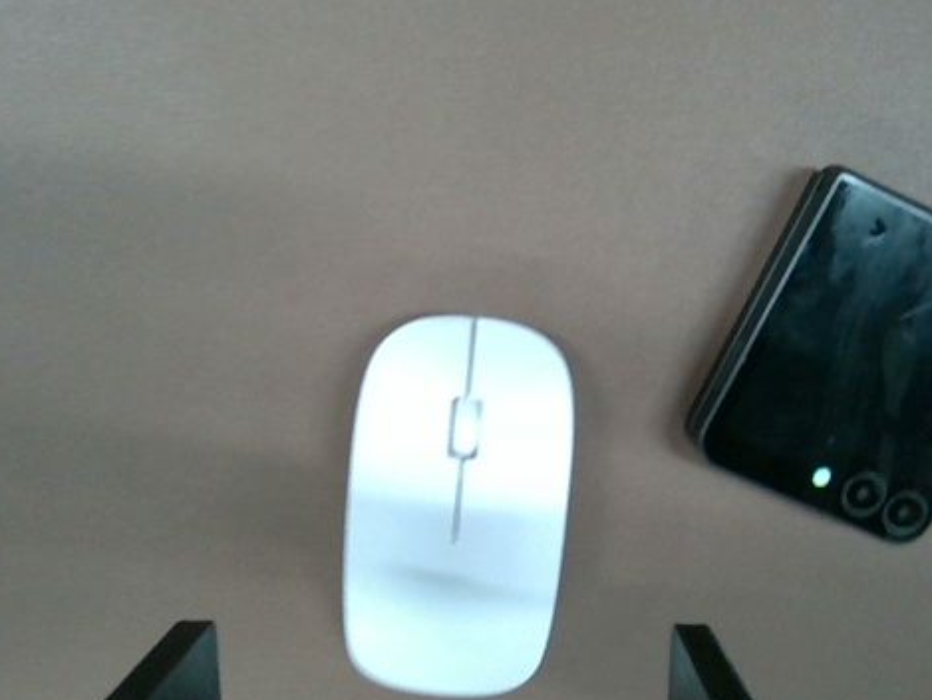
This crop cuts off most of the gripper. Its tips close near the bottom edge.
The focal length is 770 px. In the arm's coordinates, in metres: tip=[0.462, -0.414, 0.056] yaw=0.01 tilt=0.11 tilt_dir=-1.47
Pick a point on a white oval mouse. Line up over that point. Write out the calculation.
White oval mouse: pixel (458, 506)
Going straight down, the gripper lands at: (452, 587)
Error right in the image ≈ 0.002 m
Error up in the image ≈ 0.023 m
Image right, in the arm's axes = (cos(yaw), sin(yaw)) = (cos(0.01), sin(0.01)) = (1.000, 0.010)
Image up, in the arm's axes = (-sin(yaw), cos(yaw)) = (-0.010, 1.000)
Move = error right × image right + error up × image up = 0.002 × (1.000, 0.010) + 0.023 × (-0.010, 1.000) = (0.002, 0.023) m
Target = tip + move = (0.462, -0.414) + (0.002, 0.023) = (0.464, -0.391) m
Distance to move = √(0.002² + 0.023²) = 0.023 m
Lined up to begin with (within 0.02 m)? 0.023 ≥ 0.02, so no
